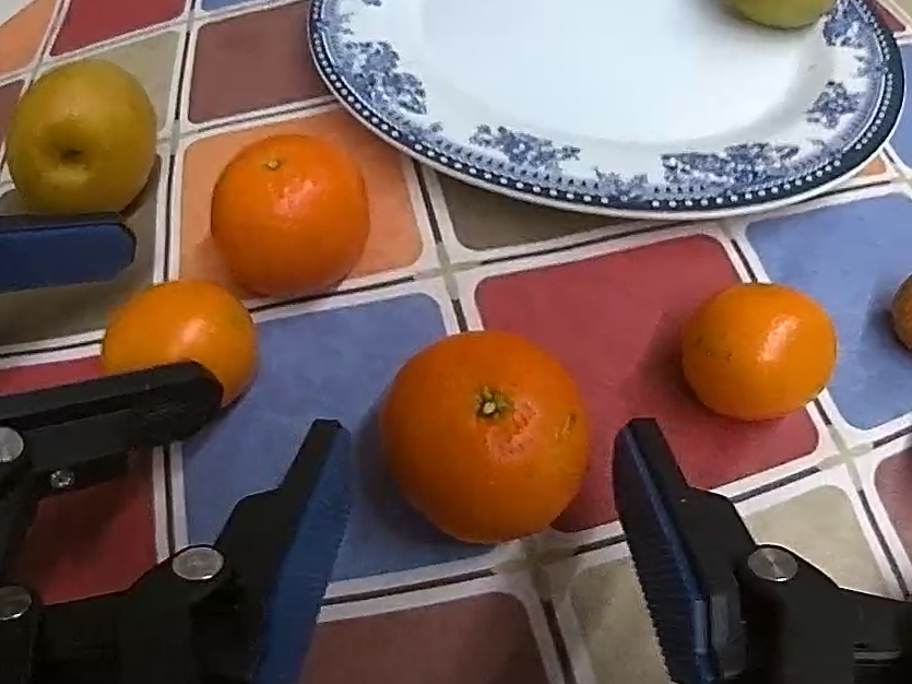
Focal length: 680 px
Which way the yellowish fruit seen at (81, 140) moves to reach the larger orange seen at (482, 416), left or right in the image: right.
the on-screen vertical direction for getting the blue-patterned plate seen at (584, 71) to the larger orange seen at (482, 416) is down
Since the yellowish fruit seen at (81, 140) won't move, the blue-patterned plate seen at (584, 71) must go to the left in the image to meet it.
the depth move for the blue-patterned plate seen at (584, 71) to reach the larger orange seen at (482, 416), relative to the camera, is closer
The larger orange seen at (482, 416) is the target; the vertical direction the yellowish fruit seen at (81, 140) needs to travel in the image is down.
